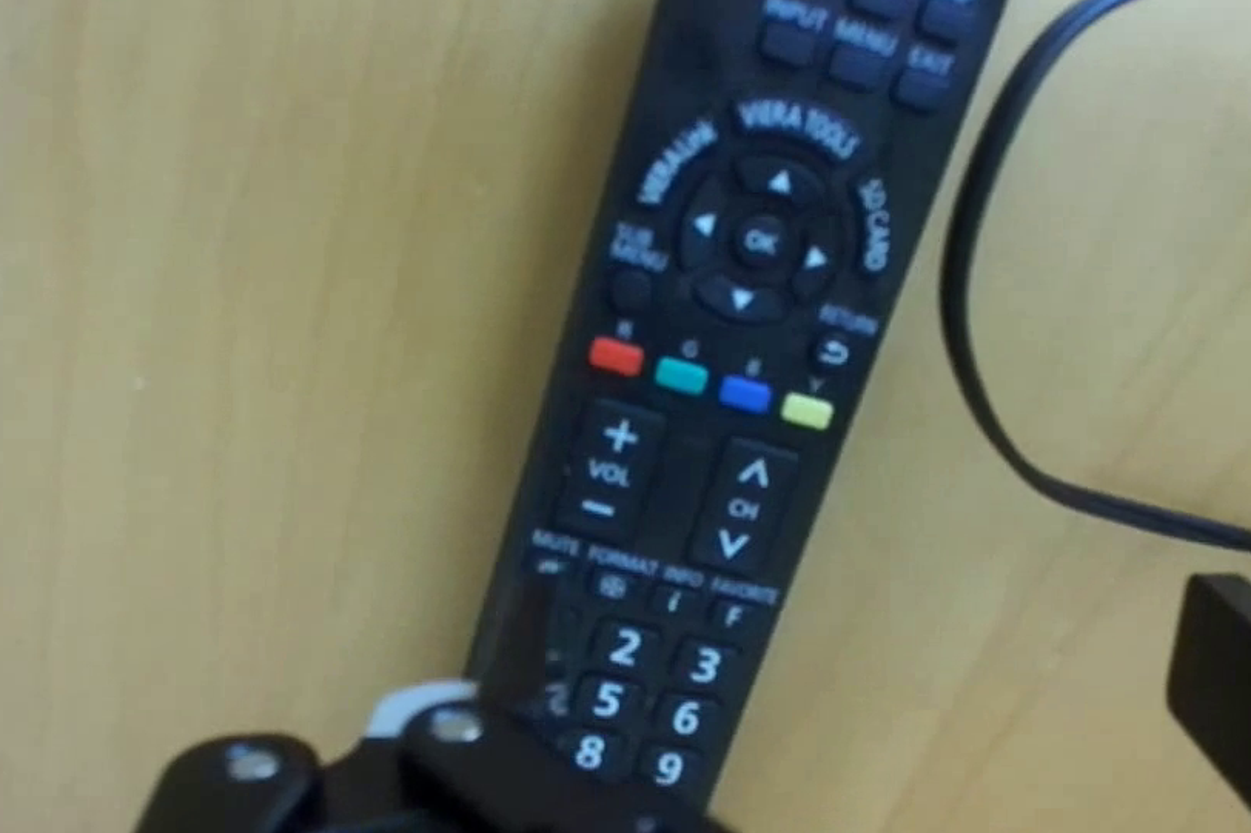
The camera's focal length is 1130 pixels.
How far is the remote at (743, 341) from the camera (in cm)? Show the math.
True size ≈ 4.8 cm
Edge pixels: (579, 280), (864, 386)
Size in the image = √((864 − 579)² + (386 − 280)²) = 304 px
Distance = focal length × true size ÷ size in the image = 1130 × 4.8 ÷ 304 = 17.8 cm
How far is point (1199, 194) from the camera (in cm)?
20.1
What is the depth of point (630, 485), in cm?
18.0
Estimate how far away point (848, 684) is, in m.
0.226
